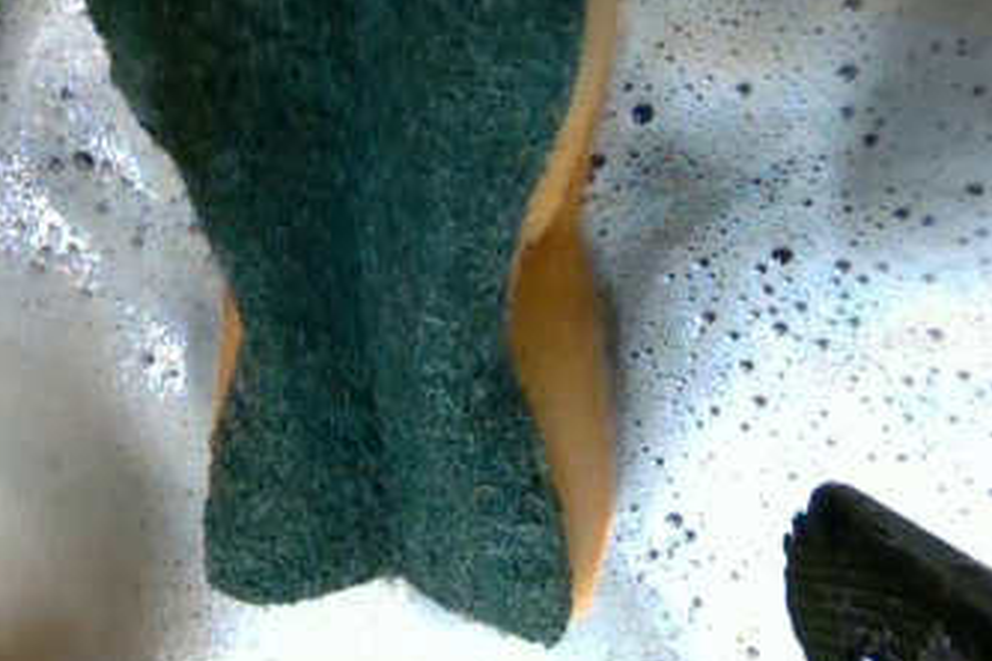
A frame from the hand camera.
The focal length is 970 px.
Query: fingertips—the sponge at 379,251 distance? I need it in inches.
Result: 1.1 in
